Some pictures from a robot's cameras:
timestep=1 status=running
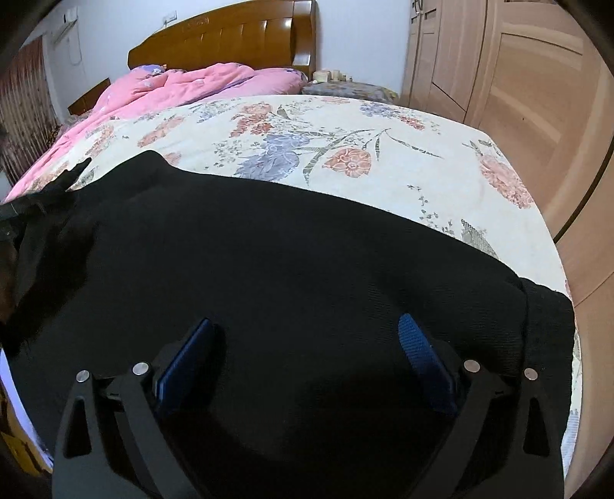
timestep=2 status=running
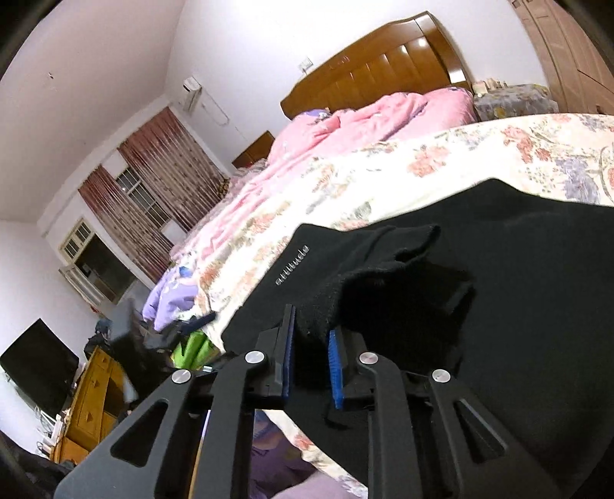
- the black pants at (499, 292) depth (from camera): 13.8cm
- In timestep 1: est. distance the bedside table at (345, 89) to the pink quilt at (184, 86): 87.1cm
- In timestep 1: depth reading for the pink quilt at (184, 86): 81.9cm
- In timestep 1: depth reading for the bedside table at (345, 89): 109.4cm
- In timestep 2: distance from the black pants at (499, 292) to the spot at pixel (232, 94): 335.0cm
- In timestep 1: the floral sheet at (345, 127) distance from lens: 26.0cm
